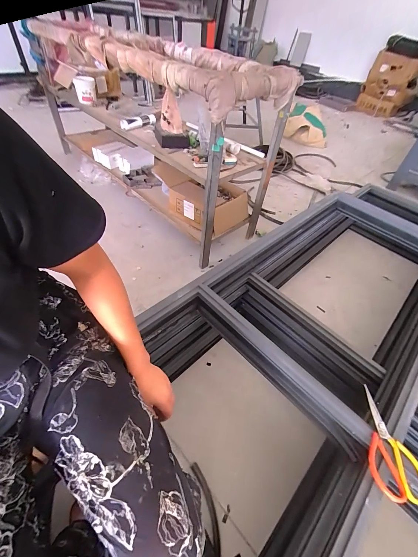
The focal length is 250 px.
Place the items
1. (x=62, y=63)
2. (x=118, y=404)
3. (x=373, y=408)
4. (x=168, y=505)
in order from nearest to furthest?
(x=168, y=505) < (x=118, y=404) < (x=373, y=408) < (x=62, y=63)

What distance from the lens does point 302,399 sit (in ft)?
1.973

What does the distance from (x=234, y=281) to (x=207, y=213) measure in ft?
1.235

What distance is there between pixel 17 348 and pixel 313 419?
2.050 ft

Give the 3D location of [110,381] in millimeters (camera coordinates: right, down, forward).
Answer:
(-155, 164, 389)

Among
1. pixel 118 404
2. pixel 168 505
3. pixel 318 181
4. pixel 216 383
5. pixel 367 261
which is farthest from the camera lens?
pixel 318 181

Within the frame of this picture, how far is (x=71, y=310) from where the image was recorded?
442 mm

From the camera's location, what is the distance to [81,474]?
32.0cm

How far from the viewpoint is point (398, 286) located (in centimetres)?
134.7

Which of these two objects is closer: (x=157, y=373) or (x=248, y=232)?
(x=157, y=373)

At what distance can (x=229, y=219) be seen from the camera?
1.301m

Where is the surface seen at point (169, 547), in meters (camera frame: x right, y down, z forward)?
(-0.045, 0.305, 0.279)

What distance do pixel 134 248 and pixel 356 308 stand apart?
1265mm

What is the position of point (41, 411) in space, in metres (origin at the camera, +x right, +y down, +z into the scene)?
(-0.255, 0.203, 0.376)

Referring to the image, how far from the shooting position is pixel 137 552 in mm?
277

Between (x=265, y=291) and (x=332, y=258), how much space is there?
81.3 centimetres

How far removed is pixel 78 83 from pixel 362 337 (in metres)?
2.295

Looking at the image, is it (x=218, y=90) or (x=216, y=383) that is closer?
(x=218, y=90)

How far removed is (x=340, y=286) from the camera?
1.365 metres

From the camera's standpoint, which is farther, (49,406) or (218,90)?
(218,90)

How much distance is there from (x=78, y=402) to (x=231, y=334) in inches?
16.74

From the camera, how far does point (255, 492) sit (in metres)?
0.734

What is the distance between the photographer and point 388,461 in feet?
1.593
